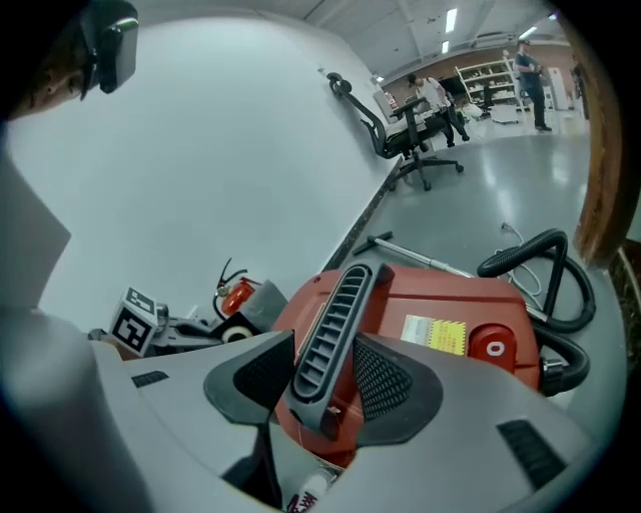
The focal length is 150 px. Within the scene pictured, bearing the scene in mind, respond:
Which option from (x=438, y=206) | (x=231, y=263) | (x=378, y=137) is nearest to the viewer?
(x=231, y=263)

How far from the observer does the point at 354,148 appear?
1.047 m

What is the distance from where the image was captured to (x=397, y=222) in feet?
3.053

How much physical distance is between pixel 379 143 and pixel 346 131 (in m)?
0.277

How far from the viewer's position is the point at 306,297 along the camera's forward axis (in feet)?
0.616

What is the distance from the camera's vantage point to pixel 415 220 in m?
0.845

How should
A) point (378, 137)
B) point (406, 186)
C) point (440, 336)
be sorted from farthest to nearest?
point (406, 186) > point (378, 137) > point (440, 336)

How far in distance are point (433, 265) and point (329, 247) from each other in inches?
21.32

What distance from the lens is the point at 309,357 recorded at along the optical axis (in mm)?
95

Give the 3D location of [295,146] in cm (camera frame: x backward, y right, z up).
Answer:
(-70.6, -14.2, 59.9)

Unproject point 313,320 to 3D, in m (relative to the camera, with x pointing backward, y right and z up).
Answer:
(-0.155, -0.009, -0.067)

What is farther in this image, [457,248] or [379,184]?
[379,184]

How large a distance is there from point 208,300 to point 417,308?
631 mm

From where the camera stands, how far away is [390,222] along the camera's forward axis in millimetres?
976

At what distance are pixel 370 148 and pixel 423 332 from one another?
62.95 inches

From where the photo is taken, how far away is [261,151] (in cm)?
59.0

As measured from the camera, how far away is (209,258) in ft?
1.582

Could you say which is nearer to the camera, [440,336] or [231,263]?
[440,336]

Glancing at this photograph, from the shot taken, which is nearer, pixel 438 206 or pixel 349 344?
pixel 349 344

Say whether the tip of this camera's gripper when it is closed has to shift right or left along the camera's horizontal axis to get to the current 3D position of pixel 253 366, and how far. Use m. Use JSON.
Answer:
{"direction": "left", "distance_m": 0.028}

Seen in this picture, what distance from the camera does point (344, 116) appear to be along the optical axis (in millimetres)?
976

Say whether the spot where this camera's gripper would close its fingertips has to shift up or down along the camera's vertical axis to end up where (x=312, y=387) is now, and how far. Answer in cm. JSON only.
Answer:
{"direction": "down", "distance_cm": 3.2}

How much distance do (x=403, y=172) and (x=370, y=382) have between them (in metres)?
1.597

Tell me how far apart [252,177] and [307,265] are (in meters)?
0.489

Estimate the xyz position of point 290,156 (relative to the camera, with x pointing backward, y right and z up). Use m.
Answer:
(-0.690, -0.162, 0.520)

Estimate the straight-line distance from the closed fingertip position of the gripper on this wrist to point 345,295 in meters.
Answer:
0.035

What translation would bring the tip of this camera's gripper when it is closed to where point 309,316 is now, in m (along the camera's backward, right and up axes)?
(-0.056, -0.007, -0.013)
